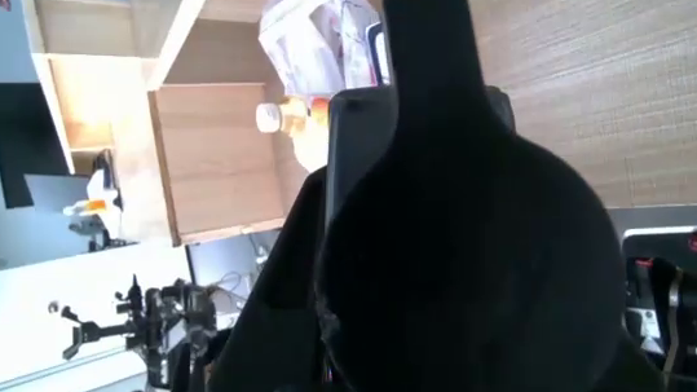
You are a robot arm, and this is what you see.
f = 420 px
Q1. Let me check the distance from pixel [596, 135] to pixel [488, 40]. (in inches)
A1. 6.4 in

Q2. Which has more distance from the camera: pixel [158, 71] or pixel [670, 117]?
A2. pixel [158, 71]

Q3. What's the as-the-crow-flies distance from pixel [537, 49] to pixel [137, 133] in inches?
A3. 34.3 in

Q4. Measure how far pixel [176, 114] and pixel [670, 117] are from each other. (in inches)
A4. 33.4 in

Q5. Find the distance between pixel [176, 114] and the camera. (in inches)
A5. 35.5 in

